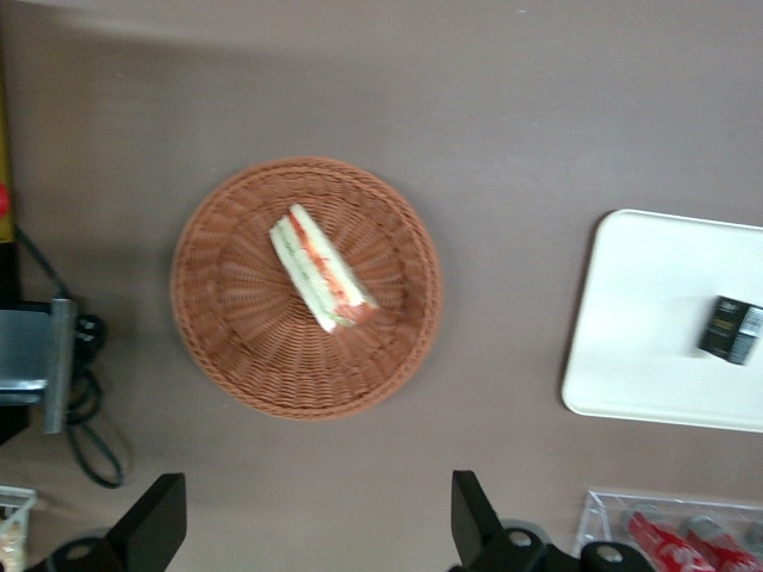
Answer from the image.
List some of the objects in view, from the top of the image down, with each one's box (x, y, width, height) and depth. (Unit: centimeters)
- round wicker basket: [170, 157, 272, 262]; 54.4 cm
- wrapped sandwich: [269, 204, 109, 128]; 43.9 cm
- white tray: [563, 210, 200, 223]; 57.2 cm
- small black box: [699, 297, 64, 68]; 55.2 cm
- clear plastic container: [572, 491, 191, 68]; 63.7 cm

